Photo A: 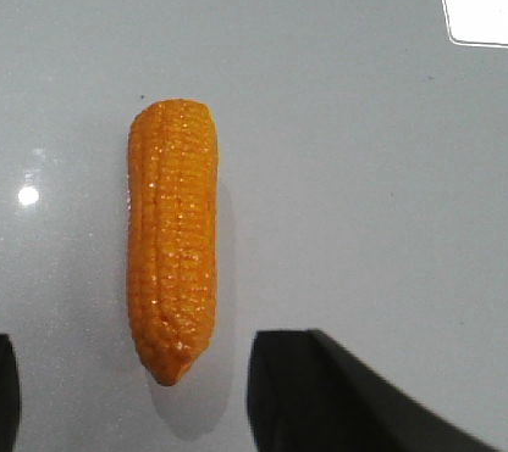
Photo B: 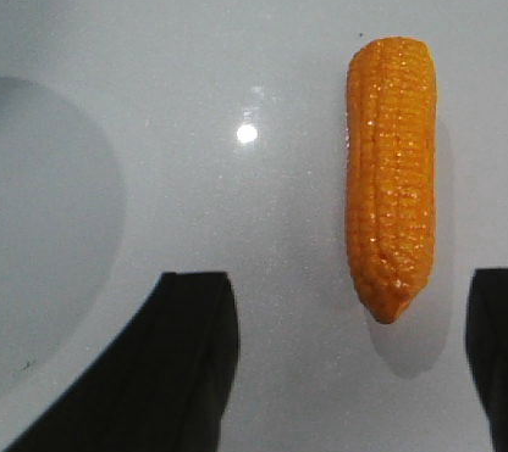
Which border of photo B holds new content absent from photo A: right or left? left
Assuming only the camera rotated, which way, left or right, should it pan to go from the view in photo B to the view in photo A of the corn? right
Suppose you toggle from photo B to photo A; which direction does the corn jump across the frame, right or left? left
